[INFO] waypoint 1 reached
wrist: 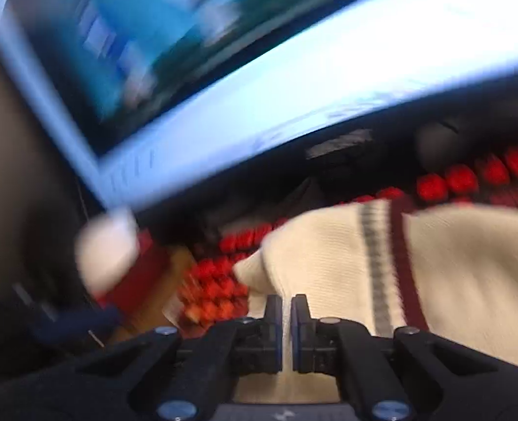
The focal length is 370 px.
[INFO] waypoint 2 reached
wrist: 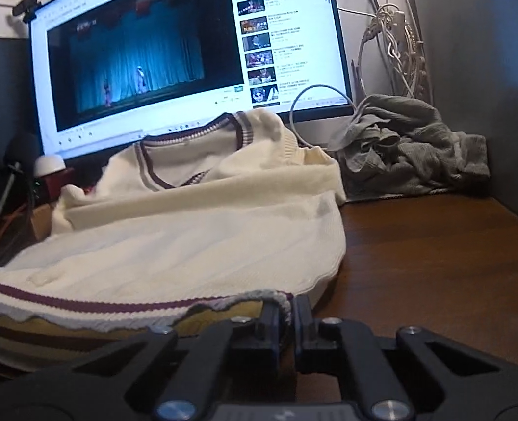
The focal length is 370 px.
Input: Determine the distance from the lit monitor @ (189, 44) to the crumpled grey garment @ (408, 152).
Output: 398 millimeters.
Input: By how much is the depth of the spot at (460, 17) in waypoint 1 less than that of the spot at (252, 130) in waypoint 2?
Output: 429 millimeters.
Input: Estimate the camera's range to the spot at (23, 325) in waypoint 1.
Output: 187 millimeters.
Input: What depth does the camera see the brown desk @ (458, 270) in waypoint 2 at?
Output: 223 millimeters.
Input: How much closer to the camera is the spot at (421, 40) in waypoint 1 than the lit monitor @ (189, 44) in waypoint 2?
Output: 411 millimeters.
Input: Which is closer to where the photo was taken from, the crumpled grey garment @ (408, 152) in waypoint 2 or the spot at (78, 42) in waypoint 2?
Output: The crumpled grey garment @ (408, 152) in waypoint 2.
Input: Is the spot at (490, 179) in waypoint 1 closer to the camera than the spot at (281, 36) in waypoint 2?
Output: Yes.
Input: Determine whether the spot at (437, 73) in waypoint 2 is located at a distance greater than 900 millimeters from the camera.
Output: No.
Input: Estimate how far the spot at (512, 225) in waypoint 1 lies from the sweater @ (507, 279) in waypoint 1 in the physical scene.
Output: 24 millimeters.
